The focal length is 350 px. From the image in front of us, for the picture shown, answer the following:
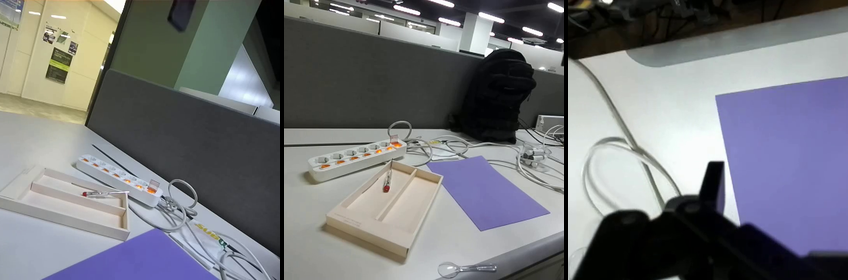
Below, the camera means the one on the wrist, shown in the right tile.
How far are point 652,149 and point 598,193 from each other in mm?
140

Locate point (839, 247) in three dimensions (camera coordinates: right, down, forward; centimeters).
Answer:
(22.5, 18.6, 58.5)

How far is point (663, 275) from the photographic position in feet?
0.388

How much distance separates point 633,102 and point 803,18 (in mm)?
290

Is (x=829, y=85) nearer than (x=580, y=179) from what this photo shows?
Yes

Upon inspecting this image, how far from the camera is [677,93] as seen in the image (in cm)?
55.8

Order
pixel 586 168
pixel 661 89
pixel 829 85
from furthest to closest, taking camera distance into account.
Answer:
1. pixel 586 168
2. pixel 661 89
3. pixel 829 85

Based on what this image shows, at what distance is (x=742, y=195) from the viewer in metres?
0.593

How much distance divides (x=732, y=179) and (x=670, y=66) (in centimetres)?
20.6

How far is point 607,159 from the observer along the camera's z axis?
62.7 centimetres

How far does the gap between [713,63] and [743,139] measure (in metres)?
0.127

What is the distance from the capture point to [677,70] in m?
0.545

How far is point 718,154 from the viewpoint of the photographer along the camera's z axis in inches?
22.72

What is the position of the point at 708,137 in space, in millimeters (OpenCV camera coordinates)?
(1, -5, 571)

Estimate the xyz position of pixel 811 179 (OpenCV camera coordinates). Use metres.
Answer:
(0.167, 0.064, 0.558)

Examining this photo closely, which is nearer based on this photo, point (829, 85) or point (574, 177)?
point (829, 85)

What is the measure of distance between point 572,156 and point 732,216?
293 millimetres

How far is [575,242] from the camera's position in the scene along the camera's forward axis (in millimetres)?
702

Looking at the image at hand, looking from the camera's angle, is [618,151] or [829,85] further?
[618,151]

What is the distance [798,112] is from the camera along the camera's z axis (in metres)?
0.528

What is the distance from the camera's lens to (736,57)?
1.690ft

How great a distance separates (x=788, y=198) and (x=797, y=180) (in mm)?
37

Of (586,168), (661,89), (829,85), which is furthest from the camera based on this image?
(586,168)
